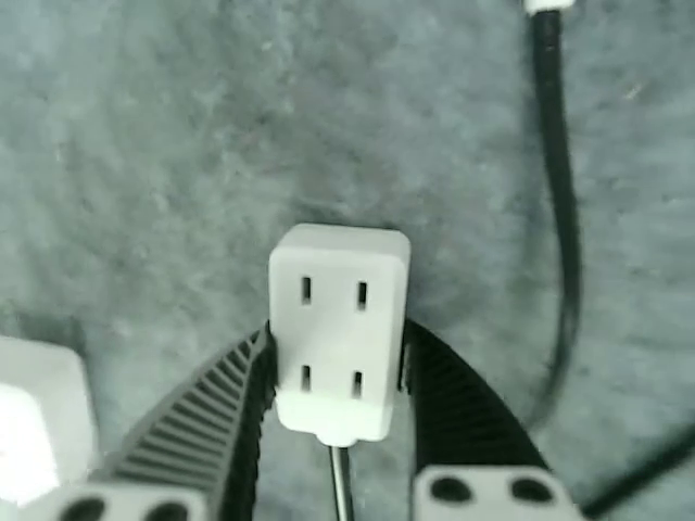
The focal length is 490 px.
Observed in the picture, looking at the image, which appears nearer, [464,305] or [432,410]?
[432,410]

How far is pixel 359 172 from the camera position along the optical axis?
11.9cm

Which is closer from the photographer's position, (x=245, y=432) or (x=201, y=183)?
(x=245, y=432)

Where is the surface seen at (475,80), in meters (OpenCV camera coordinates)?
(0.029, -0.040, 0.109)

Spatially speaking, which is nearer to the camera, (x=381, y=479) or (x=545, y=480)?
(x=545, y=480)

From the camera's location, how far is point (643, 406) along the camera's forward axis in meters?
0.122

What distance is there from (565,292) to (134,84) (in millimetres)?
116

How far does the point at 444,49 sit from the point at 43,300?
0.427 feet

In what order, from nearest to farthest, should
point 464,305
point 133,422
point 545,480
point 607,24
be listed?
point 545,480 < point 607,24 < point 464,305 < point 133,422

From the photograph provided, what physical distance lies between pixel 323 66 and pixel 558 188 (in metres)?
0.060

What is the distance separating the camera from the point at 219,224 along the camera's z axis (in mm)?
128

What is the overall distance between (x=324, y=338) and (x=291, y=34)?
2.75 inches

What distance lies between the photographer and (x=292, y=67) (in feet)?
0.378

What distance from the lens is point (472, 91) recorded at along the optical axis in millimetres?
109

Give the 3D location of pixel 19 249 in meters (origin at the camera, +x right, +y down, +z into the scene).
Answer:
(-0.094, -0.003, 0.142)

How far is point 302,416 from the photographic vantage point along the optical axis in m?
0.117

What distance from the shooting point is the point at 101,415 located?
15.2 cm

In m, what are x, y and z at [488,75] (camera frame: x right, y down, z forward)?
(0.031, -0.041, 0.108)

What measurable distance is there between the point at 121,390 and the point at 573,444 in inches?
5.06

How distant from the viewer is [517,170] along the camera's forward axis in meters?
0.112

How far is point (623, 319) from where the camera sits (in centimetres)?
11.7

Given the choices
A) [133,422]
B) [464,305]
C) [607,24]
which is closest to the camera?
[607,24]
